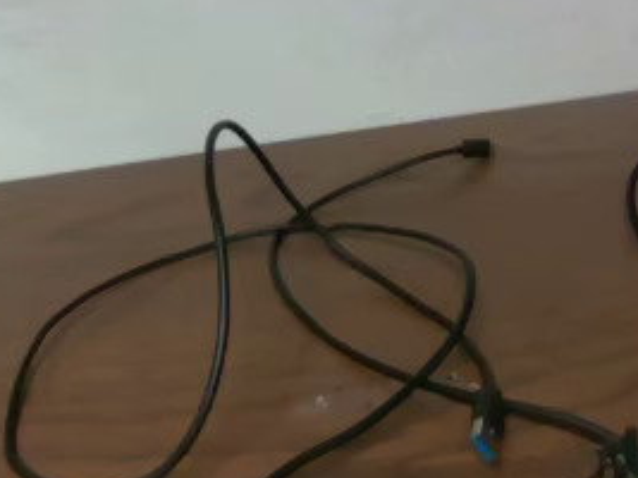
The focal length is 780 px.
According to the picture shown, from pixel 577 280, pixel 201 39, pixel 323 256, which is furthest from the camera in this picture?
pixel 201 39

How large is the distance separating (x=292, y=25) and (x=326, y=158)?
0.328ft

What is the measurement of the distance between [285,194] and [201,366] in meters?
0.179

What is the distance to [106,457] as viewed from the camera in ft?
1.099

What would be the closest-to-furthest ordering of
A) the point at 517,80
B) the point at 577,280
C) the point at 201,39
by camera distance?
the point at 577,280 → the point at 201,39 → the point at 517,80

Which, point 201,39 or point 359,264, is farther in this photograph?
point 201,39

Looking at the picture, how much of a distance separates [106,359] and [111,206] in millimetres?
178

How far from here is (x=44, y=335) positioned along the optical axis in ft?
1.367

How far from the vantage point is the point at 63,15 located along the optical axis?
21.60 inches

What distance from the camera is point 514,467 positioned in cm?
32.3

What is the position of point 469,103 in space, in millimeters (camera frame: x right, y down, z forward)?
(112, -103, 624)

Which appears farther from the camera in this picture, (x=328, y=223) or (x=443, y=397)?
(x=328, y=223)

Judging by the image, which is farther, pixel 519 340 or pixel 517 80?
pixel 517 80

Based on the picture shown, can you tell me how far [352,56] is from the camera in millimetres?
591

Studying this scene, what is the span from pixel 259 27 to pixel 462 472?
0.367 metres

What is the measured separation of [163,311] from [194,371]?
5.8 cm

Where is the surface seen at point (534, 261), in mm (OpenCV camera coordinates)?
(115, 13, 450)

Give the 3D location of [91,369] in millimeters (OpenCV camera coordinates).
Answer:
(-119, 68, 390)

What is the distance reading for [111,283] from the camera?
45.9 centimetres

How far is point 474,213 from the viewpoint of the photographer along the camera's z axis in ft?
1.647

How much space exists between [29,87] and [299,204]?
0.760ft

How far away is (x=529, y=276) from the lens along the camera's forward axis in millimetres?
439

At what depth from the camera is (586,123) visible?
603mm
